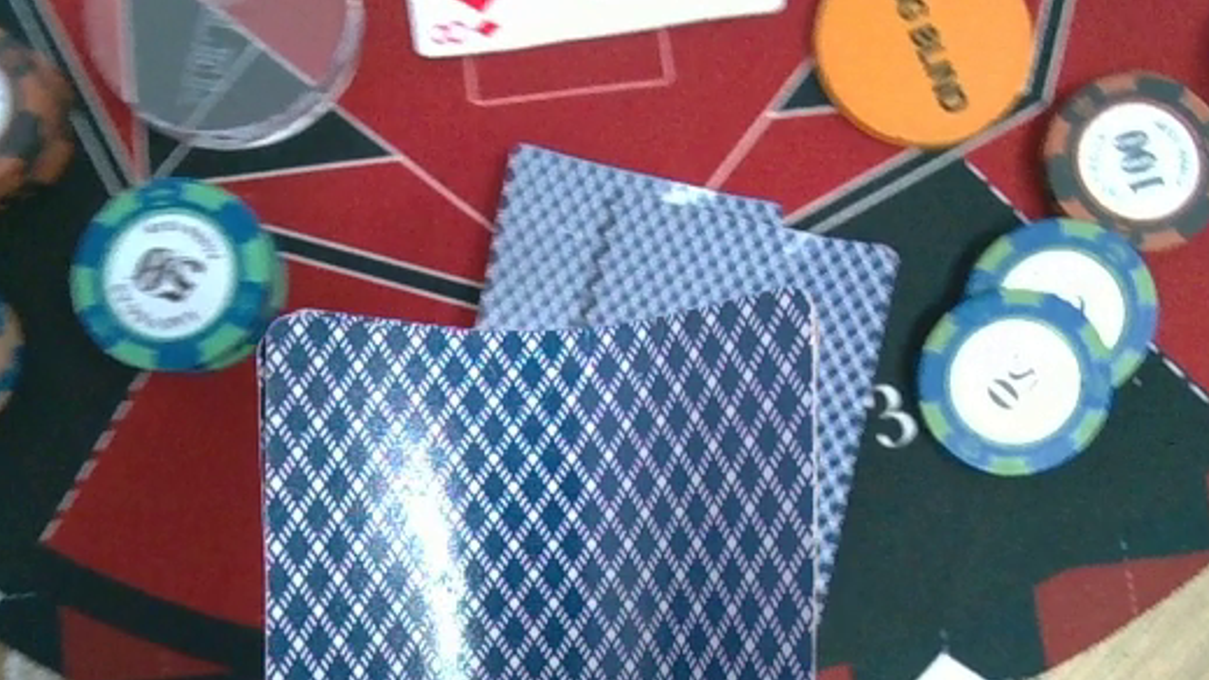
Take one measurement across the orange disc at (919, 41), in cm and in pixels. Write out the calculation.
True span ≈ 4.9 cm
Edge pixels: (814, 41), (1033, 41)
Apparent span = 1033 - 814 = 219 px
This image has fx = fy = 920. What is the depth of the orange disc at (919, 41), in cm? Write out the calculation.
Depth = focal length * true span / apparent span = 920 * 4.9 / 219 = 20.6 cm
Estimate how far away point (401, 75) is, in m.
0.209
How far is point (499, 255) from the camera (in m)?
0.196
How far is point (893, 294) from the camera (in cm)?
20.2
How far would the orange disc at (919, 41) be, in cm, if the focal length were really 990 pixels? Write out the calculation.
Depth = focal length * true span / apparent span = 990 * 4.9 / 219 = 22.2 cm
